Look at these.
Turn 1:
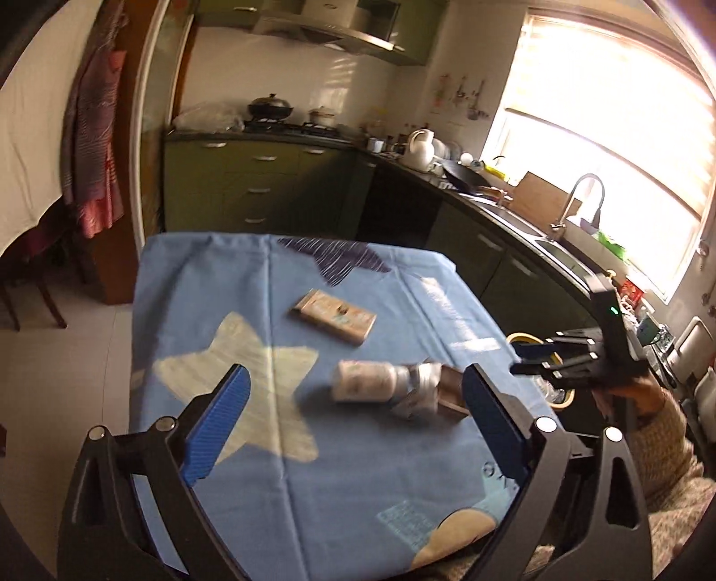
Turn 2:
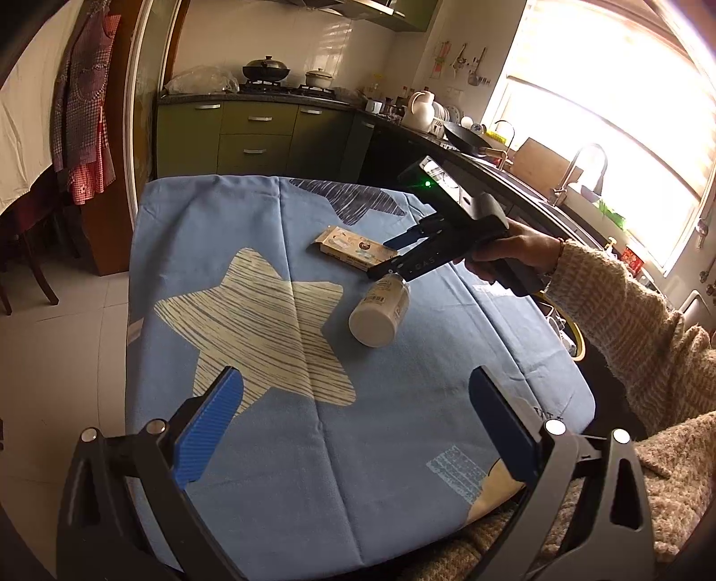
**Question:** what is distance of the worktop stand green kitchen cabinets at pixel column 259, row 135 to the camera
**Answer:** About 1.416 meters

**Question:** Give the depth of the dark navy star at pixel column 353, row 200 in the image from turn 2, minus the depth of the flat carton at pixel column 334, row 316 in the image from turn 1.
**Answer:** 0.093 meters

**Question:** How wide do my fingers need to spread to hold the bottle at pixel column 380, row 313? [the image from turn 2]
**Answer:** About 0.041 meters

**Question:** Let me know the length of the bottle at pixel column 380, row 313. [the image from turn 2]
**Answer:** About 0.079 meters

